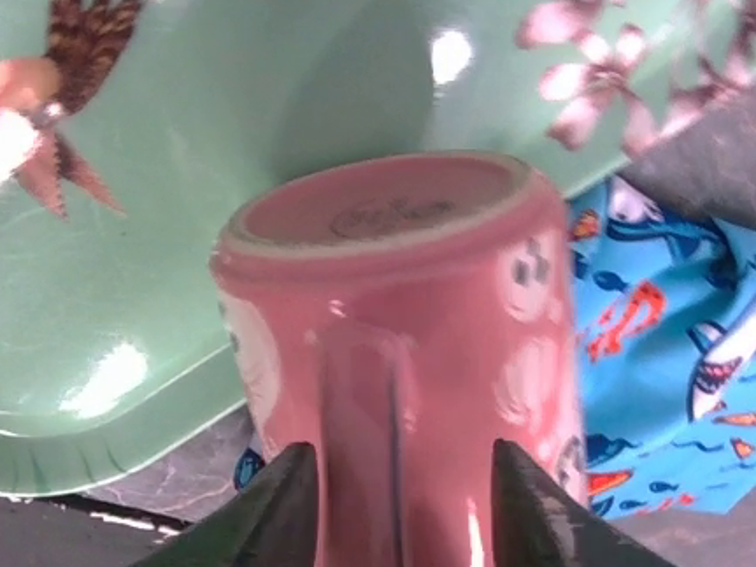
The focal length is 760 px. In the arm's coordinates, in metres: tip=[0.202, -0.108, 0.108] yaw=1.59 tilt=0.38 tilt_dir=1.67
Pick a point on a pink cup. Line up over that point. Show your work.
Pink cup: pixel (390, 265)
Going straight down, the gripper lands at: (400, 451)
Gap right in the picture ≈ 0.008 m
Gap up in the picture ≈ 0.027 m
Picture right, in the arm's axes = (cos(yaw), sin(yaw)) = (cos(1.59), sin(1.59)) = (-0.019, 1.000)
Picture up, in the arm's axes = (-sin(yaw), cos(yaw)) = (-1.000, -0.019)
Move = gap right · picture right + gap up · picture up = 0.008 · (-0.019, 1.000) + 0.027 · (-1.000, -0.019) = (-0.027, 0.007) m
Target = tip + move = (0.202, -0.108) + (-0.027, 0.007) = (0.175, -0.101) m
Length of the move = √((-0.027)² + 0.007²) = 0.028 m
Lined up before the move (within 0.02 m)? 0.028 ≥ 0.02, so no
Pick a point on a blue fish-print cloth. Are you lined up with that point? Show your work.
Blue fish-print cloth: pixel (730, 318)
Going straight down, the gripper lands at: (400, 451)
Gap right in the picture ≈ 0.153 m
Gap up in the picture ≈ -0.075 m (measured in the arm's xy plane; from this camera angle, the point appears above the landing spot)
Picture right, in the arm's axes = (cos(yaw), sin(yaw)) = (cos(1.59), sin(1.59)) = (-0.019, 1.000)
Picture up, in the arm's axes = (-sin(yaw), cos(yaw)) = (-1.000, -0.019)
Move = gap right · picture right + gap up · picture up = 0.153 · (-0.019, 1.000) + (-0.075) · (-1.000, -0.019) = (0.072, 0.154) m
Target = tip + move = (0.202, -0.108) + (0.072, 0.154) = (0.274, 0.046) m
Length of the move = √(0.072² + 0.154²) = 0.170 m
Lined up (within 0.02 m)? 0.170 ≥ 0.02, so no
